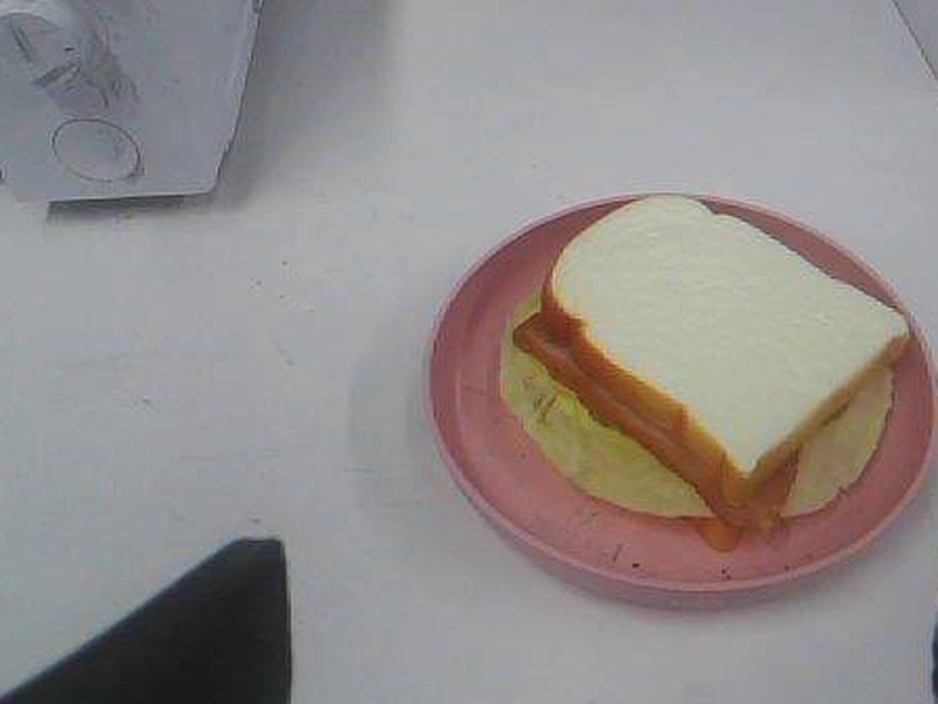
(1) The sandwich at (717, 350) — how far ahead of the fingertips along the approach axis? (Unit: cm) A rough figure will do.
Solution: ~27 cm
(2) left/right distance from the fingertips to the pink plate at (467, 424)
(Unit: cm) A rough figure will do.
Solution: left 5 cm
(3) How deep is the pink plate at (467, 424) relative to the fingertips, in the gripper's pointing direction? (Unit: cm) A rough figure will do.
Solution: ~29 cm
